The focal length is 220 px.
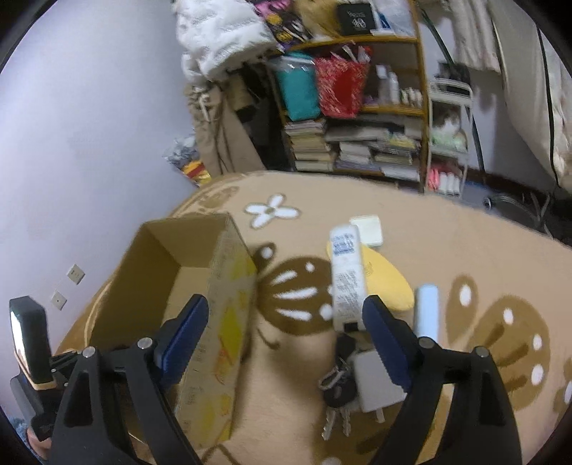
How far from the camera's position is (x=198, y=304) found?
0.10 m

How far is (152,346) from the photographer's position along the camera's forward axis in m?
0.07

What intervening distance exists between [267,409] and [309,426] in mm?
50

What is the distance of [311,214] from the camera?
370 millimetres

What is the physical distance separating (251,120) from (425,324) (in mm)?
1192

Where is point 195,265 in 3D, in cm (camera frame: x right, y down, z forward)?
(-14.0, 4.4, 32.5)

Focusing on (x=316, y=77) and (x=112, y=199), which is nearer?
(x=316, y=77)

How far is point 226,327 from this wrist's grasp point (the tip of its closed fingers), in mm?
108

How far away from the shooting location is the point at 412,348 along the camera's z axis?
6.4 centimetres

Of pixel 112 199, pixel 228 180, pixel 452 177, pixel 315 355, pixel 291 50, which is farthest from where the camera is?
pixel 112 199

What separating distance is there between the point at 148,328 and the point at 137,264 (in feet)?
0.31

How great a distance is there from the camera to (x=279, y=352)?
0.747 feet

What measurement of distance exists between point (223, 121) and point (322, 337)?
1.07m

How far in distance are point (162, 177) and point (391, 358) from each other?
133.3cm

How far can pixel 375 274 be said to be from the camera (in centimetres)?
25.1

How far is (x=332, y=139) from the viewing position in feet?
3.12

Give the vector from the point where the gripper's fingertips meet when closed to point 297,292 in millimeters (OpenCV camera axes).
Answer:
(16, 33, 146)

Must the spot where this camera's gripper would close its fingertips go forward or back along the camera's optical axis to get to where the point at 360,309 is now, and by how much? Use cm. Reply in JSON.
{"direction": "forward", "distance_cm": 9.3}

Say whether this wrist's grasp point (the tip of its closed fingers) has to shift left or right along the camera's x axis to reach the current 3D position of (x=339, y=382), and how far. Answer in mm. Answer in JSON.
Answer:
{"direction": "right", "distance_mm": 54}

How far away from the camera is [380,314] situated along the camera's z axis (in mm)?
88

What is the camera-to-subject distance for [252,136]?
1122 mm

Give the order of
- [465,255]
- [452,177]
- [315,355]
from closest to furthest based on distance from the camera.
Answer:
[315,355]
[465,255]
[452,177]

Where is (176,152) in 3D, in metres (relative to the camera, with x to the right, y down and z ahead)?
(-0.594, -0.469, 1.045)

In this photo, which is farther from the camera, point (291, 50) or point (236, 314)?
point (291, 50)

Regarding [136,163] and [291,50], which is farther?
[136,163]

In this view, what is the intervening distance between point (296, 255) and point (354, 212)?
0.13 metres

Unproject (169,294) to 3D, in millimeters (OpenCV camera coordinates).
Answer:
(-181, 90, 306)
